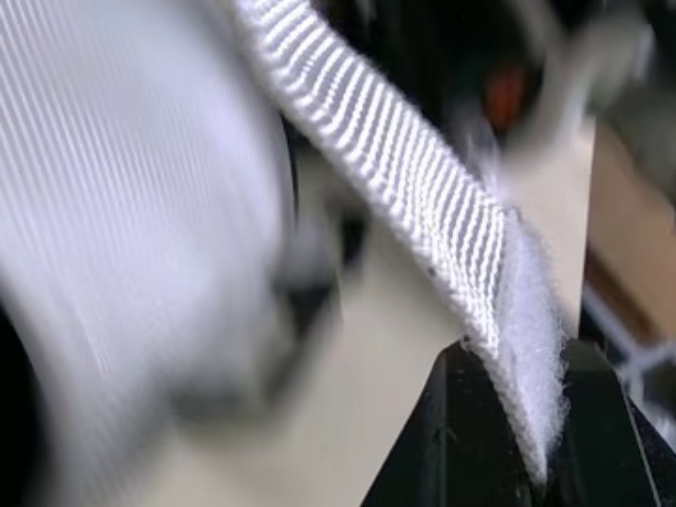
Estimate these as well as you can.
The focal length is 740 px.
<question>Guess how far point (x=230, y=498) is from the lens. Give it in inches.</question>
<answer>Roughly 6.5 in from the viewpoint.</answer>
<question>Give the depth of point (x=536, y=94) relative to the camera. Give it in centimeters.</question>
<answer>Maybe 17.5 cm.</answer>
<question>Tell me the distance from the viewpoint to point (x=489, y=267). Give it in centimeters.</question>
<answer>That's 7.2 cm.</answer>
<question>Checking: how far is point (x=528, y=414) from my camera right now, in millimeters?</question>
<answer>It's roughly 65 mm from the lens.</answer>
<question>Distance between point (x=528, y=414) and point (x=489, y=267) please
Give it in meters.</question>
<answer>~0.015 m</answer>
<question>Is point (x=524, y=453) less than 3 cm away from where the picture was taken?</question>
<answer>no</answer>
